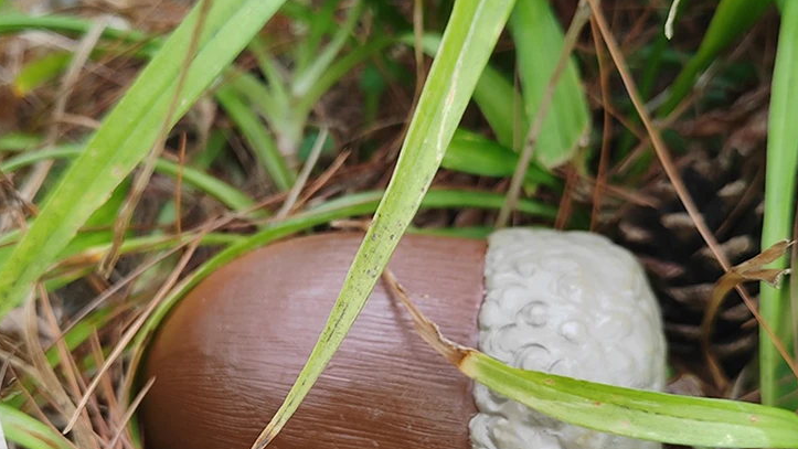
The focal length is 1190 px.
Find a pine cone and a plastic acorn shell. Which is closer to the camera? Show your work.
Pine cone: at (697, 263), depth ~ 25.2 cm
Plastic acorn shell: at (350, 418), depth ~ 22.2 cm
Compare the depths: 22.2 < 25.2
Answer: plastic acorn shell
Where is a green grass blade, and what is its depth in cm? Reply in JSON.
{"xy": [539, 75], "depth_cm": 24.9}
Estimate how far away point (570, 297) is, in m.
0.222
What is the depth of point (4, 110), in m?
0.308
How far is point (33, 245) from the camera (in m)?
0.208
